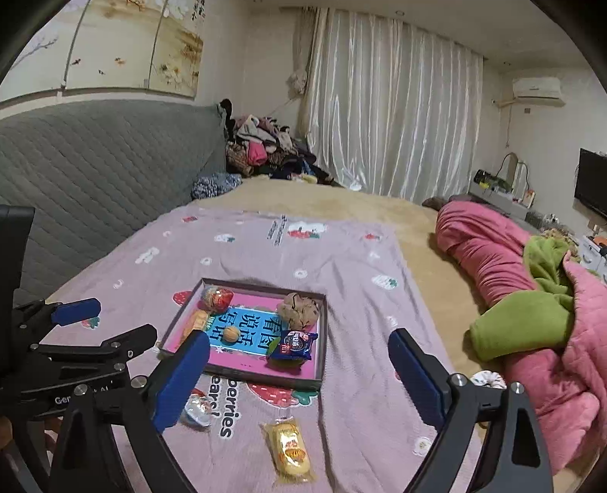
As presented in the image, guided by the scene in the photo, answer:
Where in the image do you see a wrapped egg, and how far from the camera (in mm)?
(197, 410), 248 mm

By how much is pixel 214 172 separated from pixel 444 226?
4.766ft

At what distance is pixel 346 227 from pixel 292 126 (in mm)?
2011

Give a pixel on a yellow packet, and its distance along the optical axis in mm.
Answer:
[289, 450], 220 mm

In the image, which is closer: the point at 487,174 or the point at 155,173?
the point at 155,173

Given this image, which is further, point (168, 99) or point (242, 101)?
point (242, 101)

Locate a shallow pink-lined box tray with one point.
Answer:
[320, 335]

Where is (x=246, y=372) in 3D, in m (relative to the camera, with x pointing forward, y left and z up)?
(0.338, 0.094, -0.205)

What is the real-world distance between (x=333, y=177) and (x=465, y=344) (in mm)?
2214

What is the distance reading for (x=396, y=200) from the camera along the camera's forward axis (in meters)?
1.56

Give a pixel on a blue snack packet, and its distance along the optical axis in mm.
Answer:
(293, 344), 378 mm

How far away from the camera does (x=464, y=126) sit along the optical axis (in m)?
2.16

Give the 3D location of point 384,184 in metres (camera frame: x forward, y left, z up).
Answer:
(2.576, -0.941, 0.735)

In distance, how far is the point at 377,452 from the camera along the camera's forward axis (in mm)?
229

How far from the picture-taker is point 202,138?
132.9cm

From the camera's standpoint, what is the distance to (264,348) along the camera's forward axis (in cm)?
41.4

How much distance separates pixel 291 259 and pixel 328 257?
0.386 ft

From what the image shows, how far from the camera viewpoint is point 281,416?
11.38 inches

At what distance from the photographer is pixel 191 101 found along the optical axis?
141.7 centimetres

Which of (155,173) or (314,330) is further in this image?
(155,173)

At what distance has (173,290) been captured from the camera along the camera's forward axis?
1.707ft
